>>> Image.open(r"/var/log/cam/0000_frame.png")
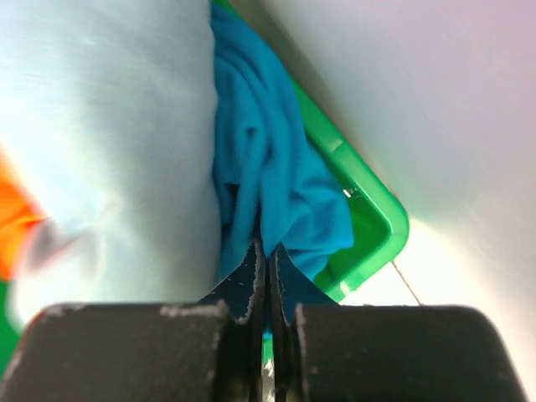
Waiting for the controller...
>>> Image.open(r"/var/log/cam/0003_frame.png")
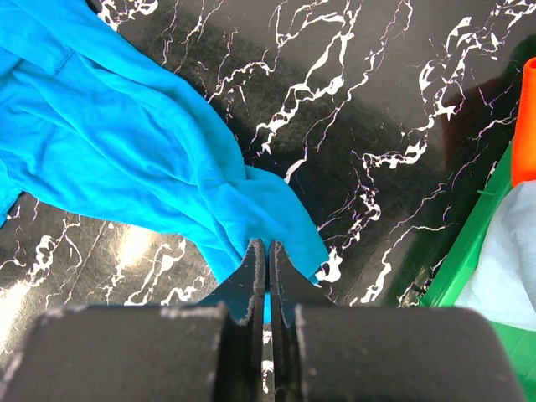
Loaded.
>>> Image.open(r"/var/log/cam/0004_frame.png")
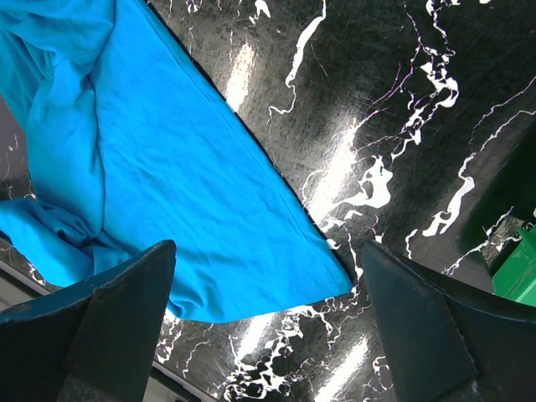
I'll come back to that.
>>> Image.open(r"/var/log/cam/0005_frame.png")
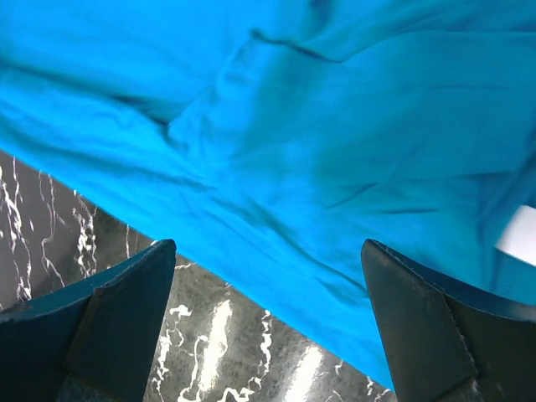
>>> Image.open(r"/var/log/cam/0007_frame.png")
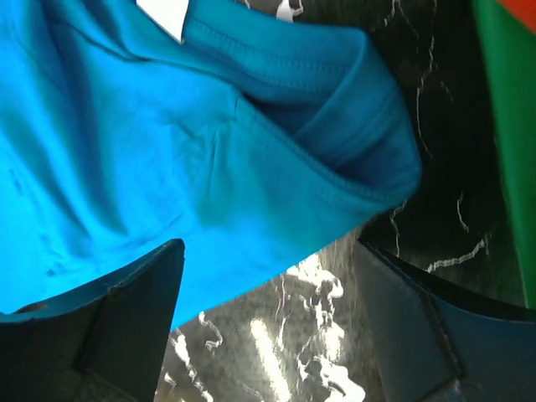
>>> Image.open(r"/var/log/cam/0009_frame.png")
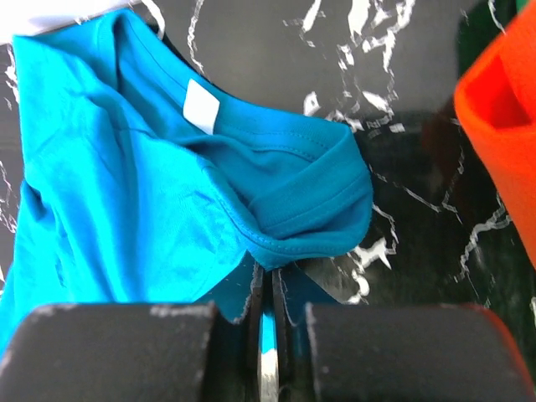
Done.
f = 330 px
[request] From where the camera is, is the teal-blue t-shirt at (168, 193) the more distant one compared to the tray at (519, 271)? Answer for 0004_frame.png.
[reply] yes
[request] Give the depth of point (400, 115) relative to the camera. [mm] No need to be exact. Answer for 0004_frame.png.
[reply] 218 mm
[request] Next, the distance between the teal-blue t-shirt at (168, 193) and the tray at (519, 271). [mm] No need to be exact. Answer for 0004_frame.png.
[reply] 277 mm
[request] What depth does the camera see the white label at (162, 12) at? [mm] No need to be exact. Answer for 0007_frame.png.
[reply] 140 mm
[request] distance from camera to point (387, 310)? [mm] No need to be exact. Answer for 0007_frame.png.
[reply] 110 mm
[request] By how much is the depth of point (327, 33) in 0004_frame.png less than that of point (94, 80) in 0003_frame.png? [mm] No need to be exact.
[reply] 148 mm
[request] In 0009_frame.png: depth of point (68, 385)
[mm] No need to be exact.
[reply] 29 mm
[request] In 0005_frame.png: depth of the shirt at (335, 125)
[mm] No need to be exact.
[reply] 179 mm
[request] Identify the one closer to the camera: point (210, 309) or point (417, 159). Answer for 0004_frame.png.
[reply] point (417, 159)
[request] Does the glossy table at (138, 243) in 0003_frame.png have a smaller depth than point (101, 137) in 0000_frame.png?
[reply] no
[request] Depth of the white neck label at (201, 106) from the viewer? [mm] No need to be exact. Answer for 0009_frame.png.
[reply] 186 mm
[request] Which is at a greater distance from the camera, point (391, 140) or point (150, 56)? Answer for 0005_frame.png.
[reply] point (150, 56)
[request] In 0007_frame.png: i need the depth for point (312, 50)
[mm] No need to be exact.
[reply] 123 mm
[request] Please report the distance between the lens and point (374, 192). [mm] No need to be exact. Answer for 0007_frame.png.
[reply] 130 mm
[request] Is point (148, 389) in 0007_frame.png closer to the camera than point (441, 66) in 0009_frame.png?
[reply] yes
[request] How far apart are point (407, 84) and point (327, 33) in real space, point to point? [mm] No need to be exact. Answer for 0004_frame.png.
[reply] 62 mm
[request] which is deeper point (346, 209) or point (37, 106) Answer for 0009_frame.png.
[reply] point (37, 106)
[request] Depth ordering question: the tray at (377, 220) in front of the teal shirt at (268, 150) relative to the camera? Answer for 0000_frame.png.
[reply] no
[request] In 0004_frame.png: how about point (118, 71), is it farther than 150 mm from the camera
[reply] yes
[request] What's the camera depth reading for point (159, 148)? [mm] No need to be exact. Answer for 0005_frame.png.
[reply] 231 mm
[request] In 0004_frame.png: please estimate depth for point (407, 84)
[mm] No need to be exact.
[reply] 209 mm
